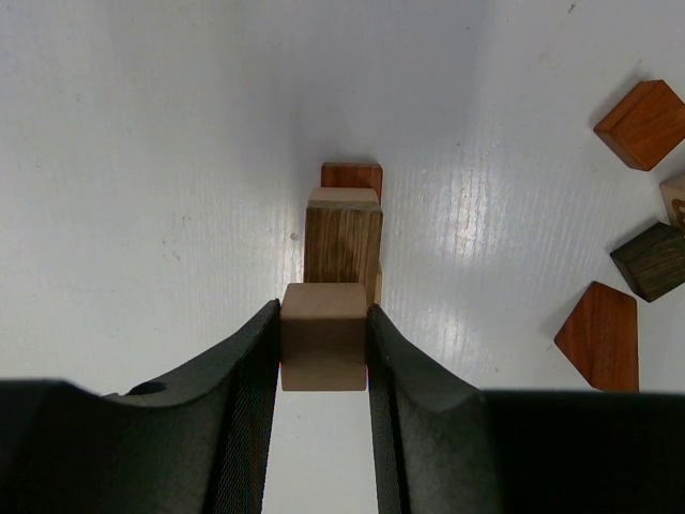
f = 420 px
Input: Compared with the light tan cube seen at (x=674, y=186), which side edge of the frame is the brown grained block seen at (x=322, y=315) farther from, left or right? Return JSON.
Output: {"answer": "right"}
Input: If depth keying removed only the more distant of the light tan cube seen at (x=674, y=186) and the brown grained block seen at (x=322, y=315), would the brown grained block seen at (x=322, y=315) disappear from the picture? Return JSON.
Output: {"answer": "no"}
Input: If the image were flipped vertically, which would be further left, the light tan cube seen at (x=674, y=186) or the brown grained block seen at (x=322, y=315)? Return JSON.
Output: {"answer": "the brown grained block"}
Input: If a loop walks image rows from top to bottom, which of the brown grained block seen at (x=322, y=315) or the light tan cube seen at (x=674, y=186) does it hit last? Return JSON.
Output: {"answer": "the brown grained block"}
